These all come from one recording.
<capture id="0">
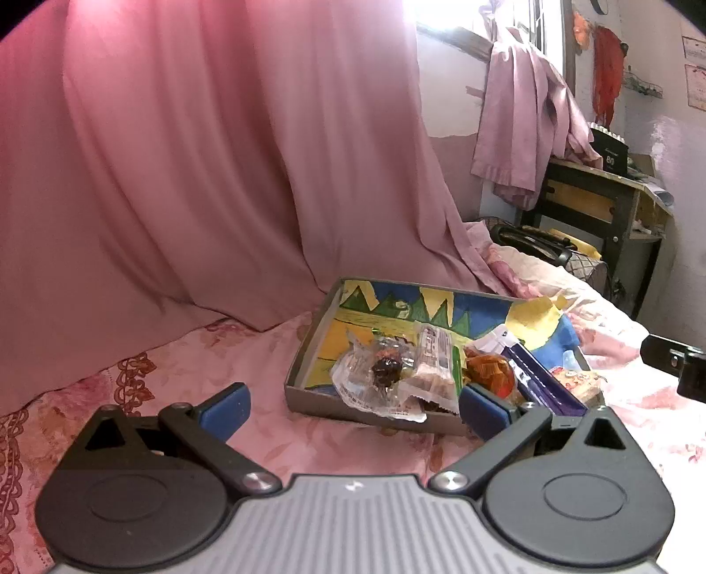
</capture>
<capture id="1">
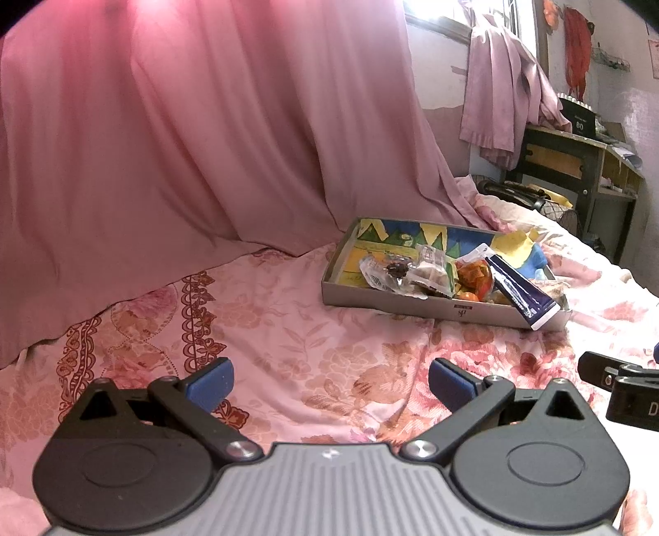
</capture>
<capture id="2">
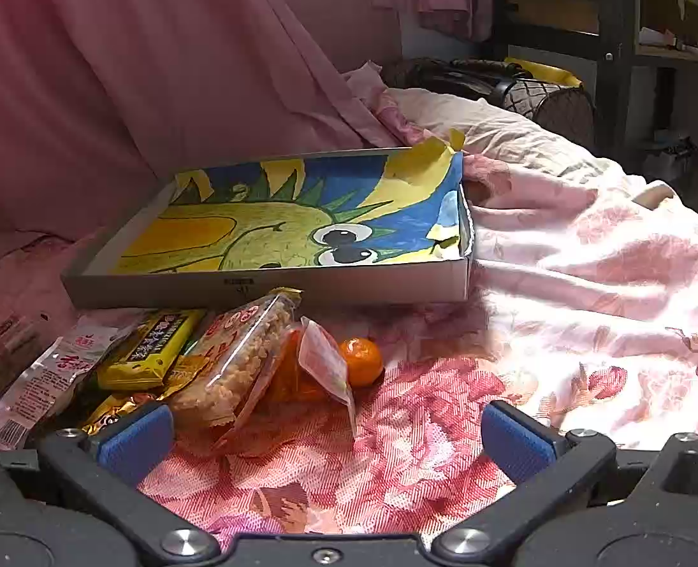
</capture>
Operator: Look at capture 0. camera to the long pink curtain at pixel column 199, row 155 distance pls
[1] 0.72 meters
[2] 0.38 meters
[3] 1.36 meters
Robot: 2
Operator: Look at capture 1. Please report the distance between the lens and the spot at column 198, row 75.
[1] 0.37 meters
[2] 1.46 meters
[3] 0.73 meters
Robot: 1
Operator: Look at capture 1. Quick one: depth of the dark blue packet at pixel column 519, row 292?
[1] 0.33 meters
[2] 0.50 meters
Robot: 1
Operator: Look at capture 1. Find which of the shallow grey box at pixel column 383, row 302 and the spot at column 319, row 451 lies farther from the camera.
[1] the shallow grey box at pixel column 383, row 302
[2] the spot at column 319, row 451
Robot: 1
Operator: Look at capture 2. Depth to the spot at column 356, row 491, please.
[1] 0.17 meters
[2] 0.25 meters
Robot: 2
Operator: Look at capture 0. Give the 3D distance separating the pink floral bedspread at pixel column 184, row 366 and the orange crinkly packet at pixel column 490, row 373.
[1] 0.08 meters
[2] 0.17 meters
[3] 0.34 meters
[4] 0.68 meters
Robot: 3
